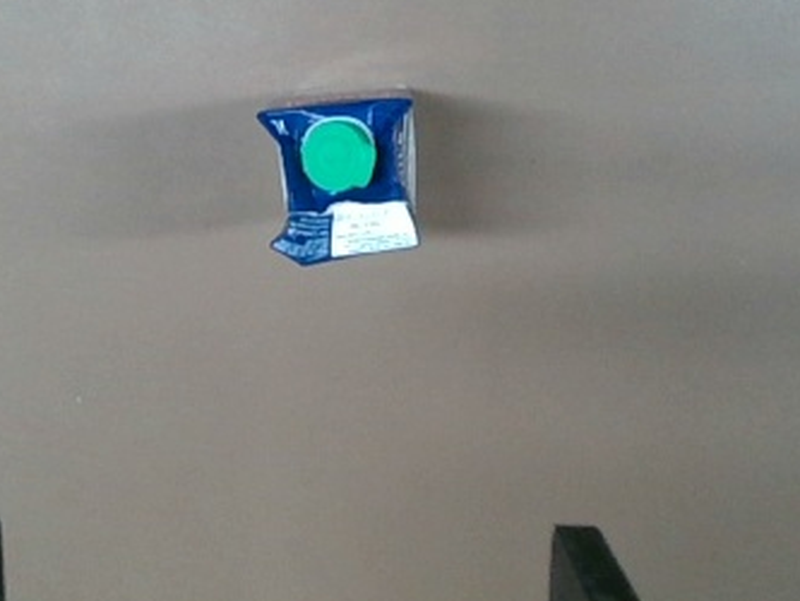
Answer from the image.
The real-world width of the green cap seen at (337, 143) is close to 34 mm.
